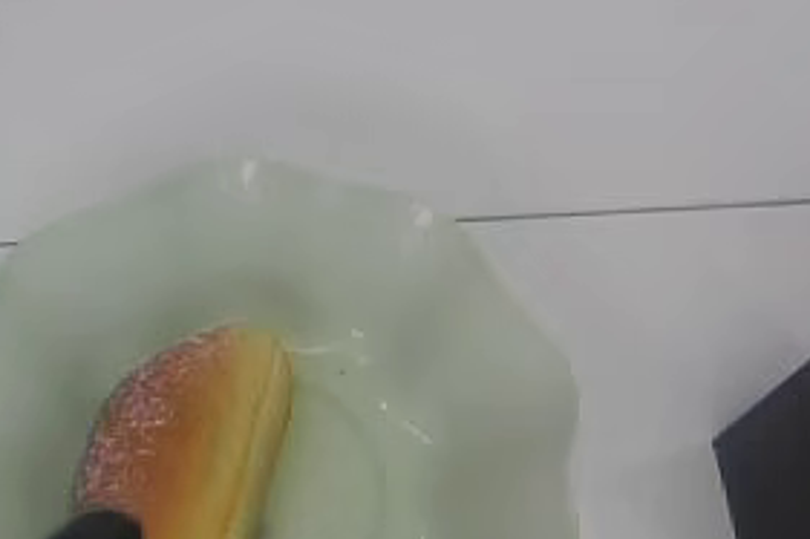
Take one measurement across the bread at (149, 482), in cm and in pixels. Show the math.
True size ≈ 6.2 cm
Edge pixels: (81, 464), (264, 515)
Apparent size = sqrt((264 - 81)^2 + (515 - 464)^2) = 190 px
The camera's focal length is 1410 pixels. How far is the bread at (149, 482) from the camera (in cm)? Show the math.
Distance = focal length * true size / apparent size = 1410 * 6.2 / 190 = 46.0 cm
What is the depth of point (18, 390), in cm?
47.5
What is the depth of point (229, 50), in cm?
58.7
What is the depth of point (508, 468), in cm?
49.9
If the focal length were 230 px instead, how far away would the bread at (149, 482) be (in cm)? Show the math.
Distance = focal length * true size / apparent size = 230 * 6.2 / 190 = 7.5 cm
